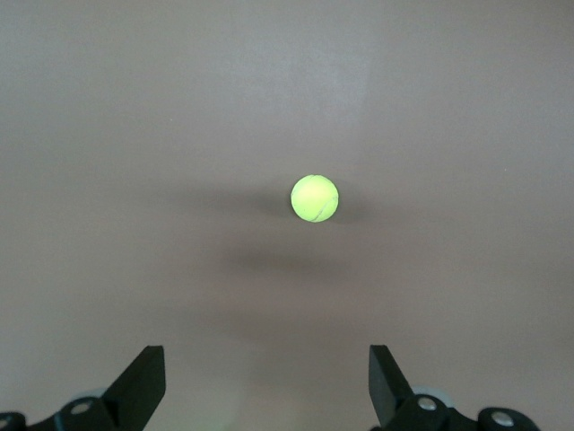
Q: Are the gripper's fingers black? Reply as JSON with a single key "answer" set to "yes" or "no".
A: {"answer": "yes"}
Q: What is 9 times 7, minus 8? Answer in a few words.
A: Fifty-five
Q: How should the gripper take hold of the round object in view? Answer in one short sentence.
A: Center the jaws on either side of it and close them gently so it doesn't roll away.
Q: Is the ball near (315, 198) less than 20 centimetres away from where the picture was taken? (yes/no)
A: No
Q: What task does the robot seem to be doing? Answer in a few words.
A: Reaching to pick up a ball
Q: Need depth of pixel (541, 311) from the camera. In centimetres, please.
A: 55.5
